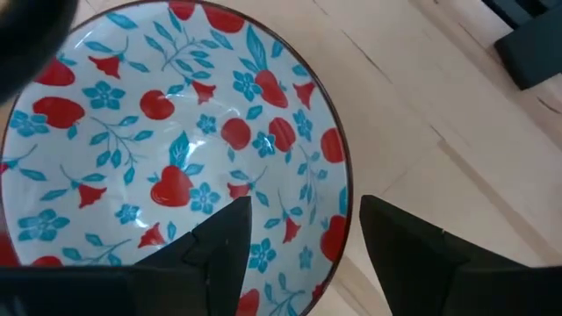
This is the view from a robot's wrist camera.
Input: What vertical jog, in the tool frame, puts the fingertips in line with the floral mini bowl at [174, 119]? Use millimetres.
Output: 28 millimetres up
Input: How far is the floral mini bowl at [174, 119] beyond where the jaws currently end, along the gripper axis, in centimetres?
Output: roughly 3.4 centimetres
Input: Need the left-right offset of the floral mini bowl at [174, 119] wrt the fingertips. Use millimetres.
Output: 61 millimetres left
